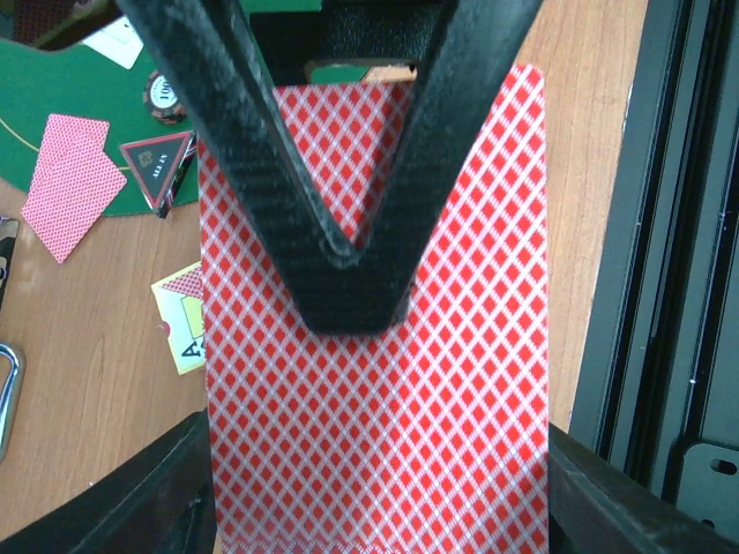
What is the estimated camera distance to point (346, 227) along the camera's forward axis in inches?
3.30

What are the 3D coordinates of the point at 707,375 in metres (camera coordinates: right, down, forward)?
(0.180, 0.051, 0.235)

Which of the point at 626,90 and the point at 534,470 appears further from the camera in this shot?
the point at 626,90

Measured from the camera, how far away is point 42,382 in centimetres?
34.9

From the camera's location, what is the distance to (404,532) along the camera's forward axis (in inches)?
3.08

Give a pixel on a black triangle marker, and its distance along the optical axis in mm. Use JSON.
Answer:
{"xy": [156, 162], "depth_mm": 321}

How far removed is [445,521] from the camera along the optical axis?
0.252ft

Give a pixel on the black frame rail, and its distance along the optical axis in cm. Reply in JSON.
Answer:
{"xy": [647, 289], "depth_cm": 26.0}

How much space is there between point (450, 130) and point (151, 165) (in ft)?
1.026

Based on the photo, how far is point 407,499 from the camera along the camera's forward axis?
7.8 cm

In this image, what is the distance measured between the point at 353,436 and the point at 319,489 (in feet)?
0.039

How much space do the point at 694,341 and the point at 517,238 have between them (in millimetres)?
226

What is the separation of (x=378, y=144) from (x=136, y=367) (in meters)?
0.310

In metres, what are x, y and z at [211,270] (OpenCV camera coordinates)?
(-0.027, -0.002, 0.081)

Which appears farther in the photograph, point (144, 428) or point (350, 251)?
point (144, 428)

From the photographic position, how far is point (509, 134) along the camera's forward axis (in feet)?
0.242

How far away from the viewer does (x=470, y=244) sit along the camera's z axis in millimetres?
75

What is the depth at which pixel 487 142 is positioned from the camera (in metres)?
0.074
